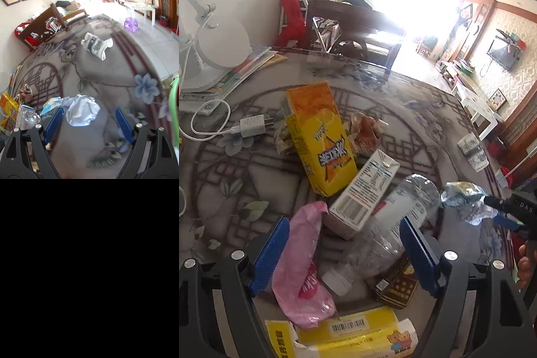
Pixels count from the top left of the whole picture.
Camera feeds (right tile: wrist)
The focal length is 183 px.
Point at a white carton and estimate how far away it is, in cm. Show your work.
Pixel: (363, 189)
Endpoints: (352, 180), (379, 201)
Size in pixels = √((379 − 352)² + (201 − 180)²) = 34 px
Real size ≈ 3.8 cm
Distance from the camera = focal length × real size / size in pixels = 183 × 3.8 / 34 = 20.5 cm
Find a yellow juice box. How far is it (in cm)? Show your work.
Pixel: (323, 139)
Endpoints: (296, 148), (344, 129)
Size in pixels = √((344 − 296)² + (148 − 129)²) = 52 px
Real size ≈ 6.4 cm
Distance from the camera = focal length × real size / size in pixels = 183 × 6.4 / 52 = 22.5 cm
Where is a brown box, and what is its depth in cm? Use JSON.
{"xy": [393, 284], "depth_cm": 18.6}
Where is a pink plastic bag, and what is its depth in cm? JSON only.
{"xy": [303, 269], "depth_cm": 16.0}
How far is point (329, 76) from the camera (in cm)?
42.9
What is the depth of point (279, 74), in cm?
39.6
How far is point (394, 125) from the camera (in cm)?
36.9
